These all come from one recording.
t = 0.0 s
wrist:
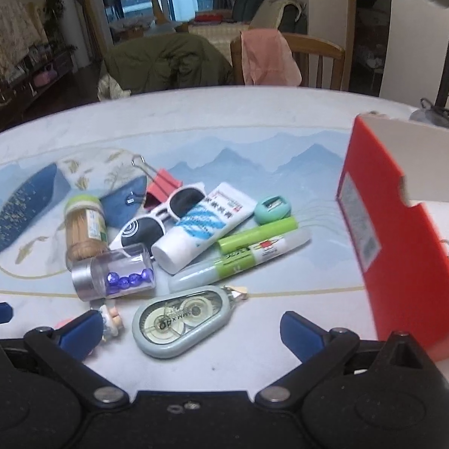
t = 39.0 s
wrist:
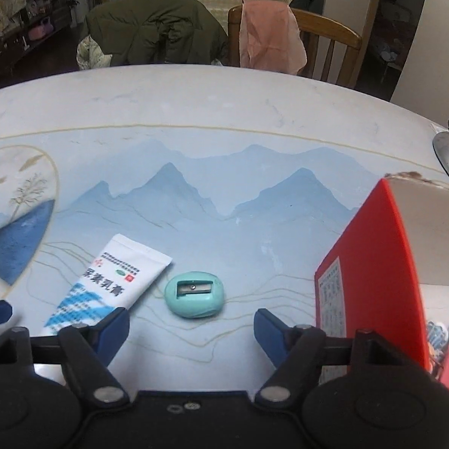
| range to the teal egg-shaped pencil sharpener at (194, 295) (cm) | 18 |
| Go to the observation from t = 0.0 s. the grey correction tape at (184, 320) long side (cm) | 10 |
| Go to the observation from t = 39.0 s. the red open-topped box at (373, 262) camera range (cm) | 12 |
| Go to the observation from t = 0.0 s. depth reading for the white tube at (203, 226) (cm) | 26 |
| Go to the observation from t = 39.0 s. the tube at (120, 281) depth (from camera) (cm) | 19 |
